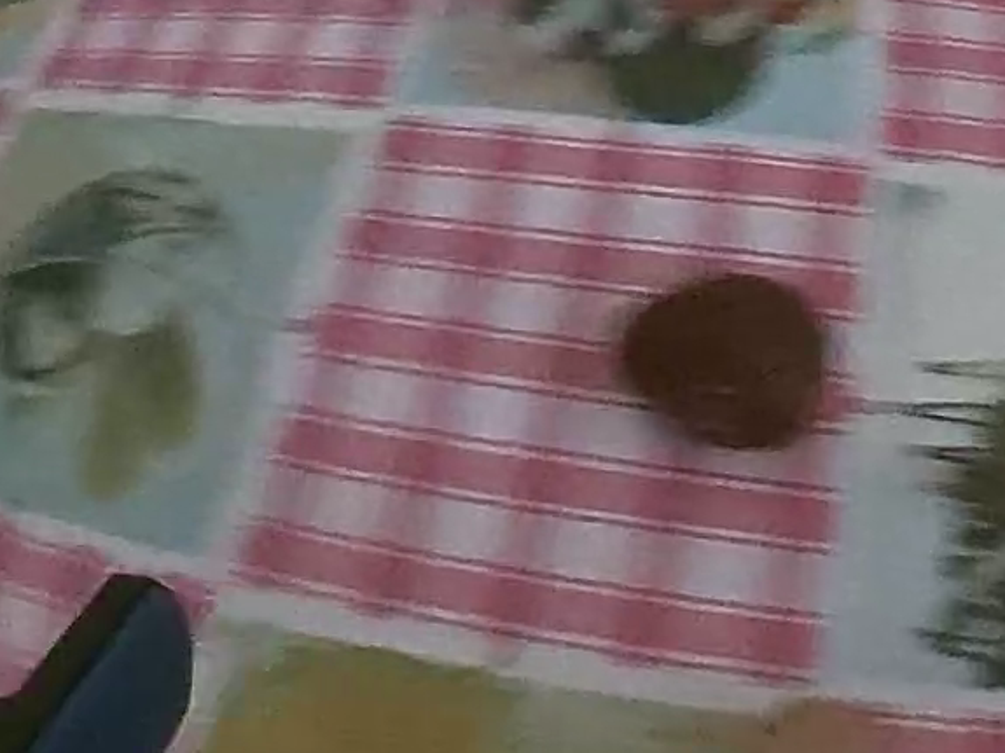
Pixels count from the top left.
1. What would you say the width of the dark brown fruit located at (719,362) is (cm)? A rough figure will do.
Just about 4 centimetres.
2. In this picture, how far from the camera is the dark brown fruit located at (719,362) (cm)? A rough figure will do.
The depth is 21 centimetres.
